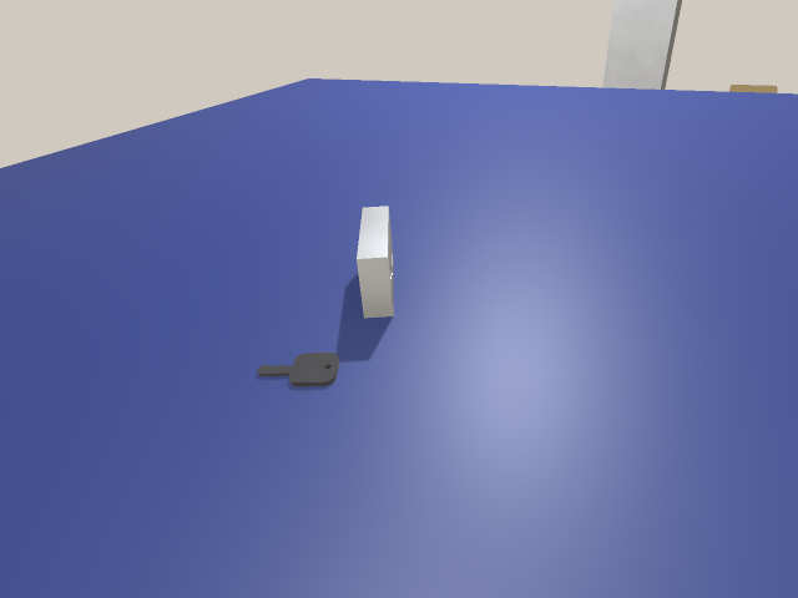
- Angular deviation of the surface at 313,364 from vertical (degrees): 90
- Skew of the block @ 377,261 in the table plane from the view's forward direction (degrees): 2
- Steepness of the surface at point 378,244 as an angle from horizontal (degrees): 0
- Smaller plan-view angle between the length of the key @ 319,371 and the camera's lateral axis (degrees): 2
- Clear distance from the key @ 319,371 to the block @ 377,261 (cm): 4.4
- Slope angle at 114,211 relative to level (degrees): 0
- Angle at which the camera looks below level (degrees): 32
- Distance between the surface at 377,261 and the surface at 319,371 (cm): 7.9
